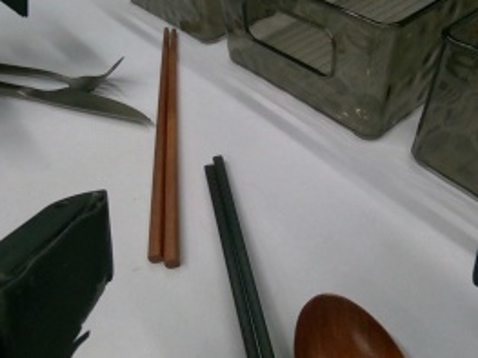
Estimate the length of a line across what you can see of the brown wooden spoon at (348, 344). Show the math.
Physical size ≈ 3.8 cm
Edges: (295, 344), (395, 344)
Size in pixels = 395 − 295 = 100 px
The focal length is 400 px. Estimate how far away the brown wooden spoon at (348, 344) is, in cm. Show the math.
Depth = focal length × physical size / size in pixels = 400 × 3.8 / 100 = 15.2 cm
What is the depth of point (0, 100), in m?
0.322
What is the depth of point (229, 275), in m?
0.186
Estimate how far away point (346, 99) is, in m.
0.238
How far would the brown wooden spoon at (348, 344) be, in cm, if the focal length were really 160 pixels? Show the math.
Depth = focal length × physical size / size in pixels = 160 × 3.8 / 100 = 6.1 cm
